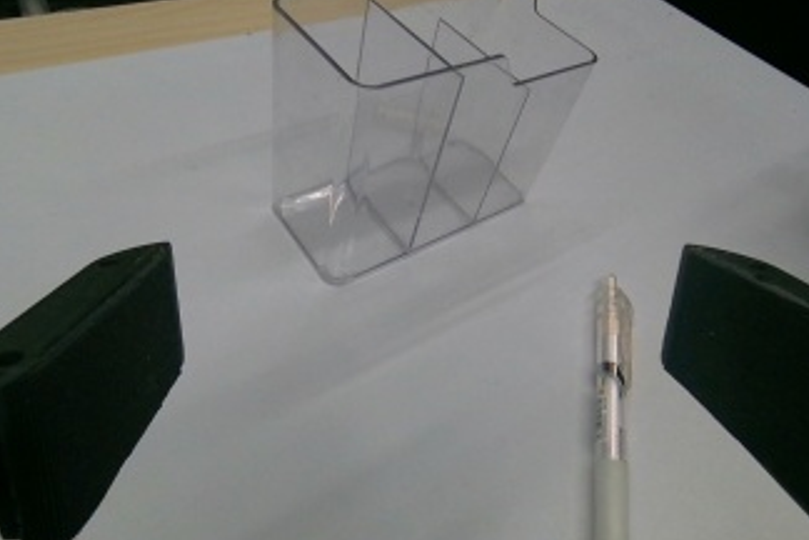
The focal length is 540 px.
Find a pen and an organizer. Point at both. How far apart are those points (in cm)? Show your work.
Pen: pixel (610, 386), depth ≈ 22.8 cm
Organizer: pixel (425, 123), depth ≈ 19.7 cm
Gap across the image ≈ 13.0 cm
Depth gap = 22.8 − 19.7 = 3.1 cm
Straight-line distance = √(gap across the image² + depth gap²) = √(13.0² + 3.1²) = 13.4 cm
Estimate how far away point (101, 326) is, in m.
0.071
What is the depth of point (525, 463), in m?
0.203
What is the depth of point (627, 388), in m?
0.230
